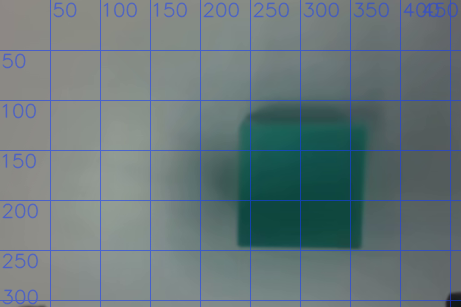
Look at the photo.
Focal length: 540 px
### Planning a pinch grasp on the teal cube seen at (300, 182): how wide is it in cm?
3.9 centimeters

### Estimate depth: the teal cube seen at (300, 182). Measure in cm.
17.0 centimeters

